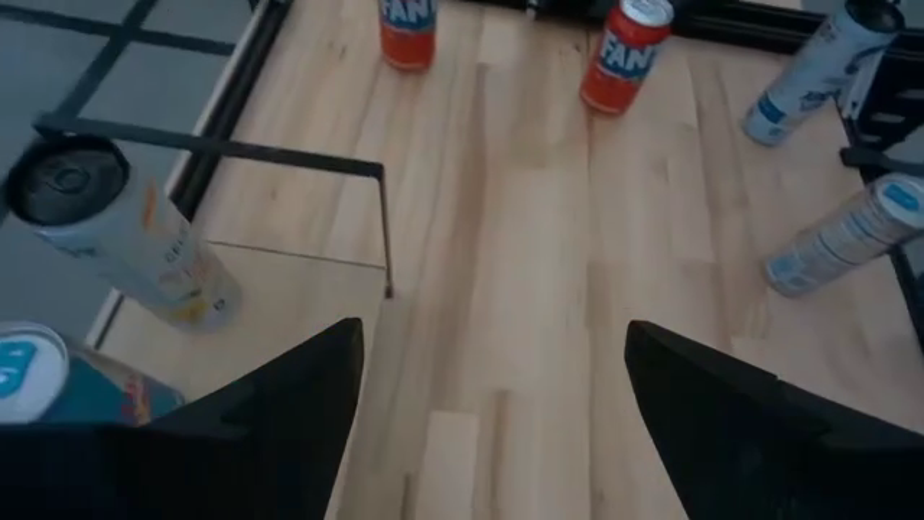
The along-axis distance from the fingertips to the white can at pixel (877, 221) works out to 26 cm.
The end effector points straight at the blue-tab can at pixel (65, 384) after shifting 19 cm left and 7 cm down.
The left-right offset of the white can at pixel (877, 221) with respect to the end effector is 32 cm right.
Along the tool axis, the blue-tab can at pixel (65, 384) sits beyond the tool tip by 8 cm.
